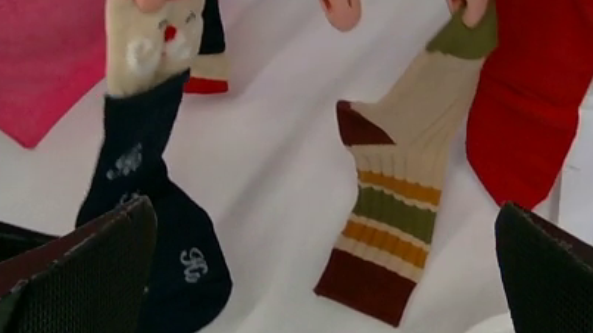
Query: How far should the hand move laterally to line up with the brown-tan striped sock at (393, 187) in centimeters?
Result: 4.9 centimeters right
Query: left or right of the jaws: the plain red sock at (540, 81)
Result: right
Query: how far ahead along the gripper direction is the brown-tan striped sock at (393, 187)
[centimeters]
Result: about 17.7 centimeters
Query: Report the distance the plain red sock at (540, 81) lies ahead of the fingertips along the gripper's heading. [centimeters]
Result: about 15.3 centimeters
